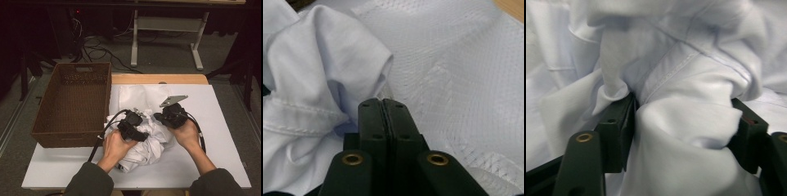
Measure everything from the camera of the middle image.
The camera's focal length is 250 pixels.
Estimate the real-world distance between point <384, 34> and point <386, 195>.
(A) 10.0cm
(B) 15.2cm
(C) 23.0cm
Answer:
C
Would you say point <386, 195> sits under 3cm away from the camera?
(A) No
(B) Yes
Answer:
A
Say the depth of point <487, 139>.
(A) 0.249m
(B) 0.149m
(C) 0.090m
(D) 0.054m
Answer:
A
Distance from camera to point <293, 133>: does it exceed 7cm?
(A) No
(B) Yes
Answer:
B
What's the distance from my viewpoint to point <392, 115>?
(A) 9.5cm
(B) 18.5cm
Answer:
A
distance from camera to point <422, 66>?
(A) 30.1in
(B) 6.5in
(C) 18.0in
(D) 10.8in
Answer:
D
